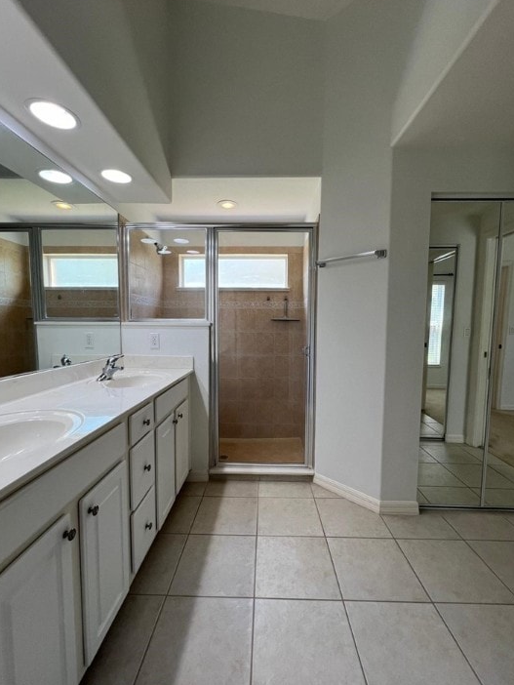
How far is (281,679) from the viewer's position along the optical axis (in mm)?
1027

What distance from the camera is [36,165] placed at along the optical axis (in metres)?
1.38

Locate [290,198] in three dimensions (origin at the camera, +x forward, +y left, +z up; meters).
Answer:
(2.37, -0.27, 1.18)

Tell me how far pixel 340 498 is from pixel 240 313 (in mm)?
1743

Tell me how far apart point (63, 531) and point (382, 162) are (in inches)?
94.3

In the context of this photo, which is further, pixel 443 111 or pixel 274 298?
pixel 274 298

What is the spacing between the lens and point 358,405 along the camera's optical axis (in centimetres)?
200

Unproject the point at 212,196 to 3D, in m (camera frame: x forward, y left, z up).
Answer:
(2.32, 0.36, 1.17)

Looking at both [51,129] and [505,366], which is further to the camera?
[505,366]

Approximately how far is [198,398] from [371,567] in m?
1.54

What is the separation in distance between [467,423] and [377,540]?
1.12 metres

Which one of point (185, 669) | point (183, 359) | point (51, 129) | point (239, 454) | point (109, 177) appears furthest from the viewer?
point (239, 454)

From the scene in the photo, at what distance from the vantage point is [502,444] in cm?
207

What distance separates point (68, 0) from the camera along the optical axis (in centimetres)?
95

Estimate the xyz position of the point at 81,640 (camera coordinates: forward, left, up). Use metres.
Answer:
(0.94, 0.57, -0.97)

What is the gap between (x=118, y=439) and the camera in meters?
1.17

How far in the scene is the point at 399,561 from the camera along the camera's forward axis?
5.07 feet

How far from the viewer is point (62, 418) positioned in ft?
3.62

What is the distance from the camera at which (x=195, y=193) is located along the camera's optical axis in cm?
228

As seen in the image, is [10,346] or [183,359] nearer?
[10,346]

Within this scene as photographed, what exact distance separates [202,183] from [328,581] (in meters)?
2.59

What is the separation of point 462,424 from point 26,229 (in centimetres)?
300

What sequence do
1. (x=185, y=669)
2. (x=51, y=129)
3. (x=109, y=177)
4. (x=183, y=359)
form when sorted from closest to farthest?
(x=185, y=669), (x=51, y=129), (x=109, y=177), (x=183, y=359)
